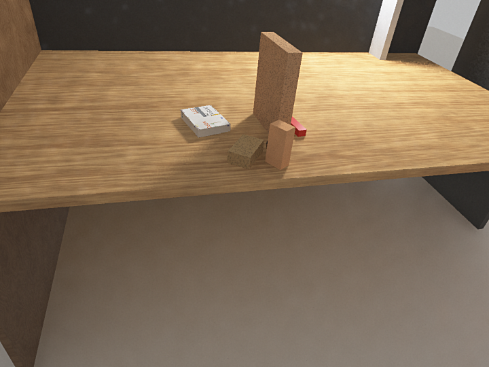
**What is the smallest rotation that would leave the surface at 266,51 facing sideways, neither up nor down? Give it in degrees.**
0

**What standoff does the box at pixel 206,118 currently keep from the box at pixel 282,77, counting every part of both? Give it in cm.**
10.9

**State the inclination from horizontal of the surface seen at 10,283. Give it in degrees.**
90

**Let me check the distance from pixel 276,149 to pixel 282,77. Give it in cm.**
19.2

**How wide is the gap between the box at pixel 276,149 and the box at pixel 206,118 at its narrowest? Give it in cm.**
17.5

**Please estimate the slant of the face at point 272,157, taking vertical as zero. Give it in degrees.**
0

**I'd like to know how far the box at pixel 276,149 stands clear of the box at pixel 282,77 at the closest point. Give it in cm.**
7.7

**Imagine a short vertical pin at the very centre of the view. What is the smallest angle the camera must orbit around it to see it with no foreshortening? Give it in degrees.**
36

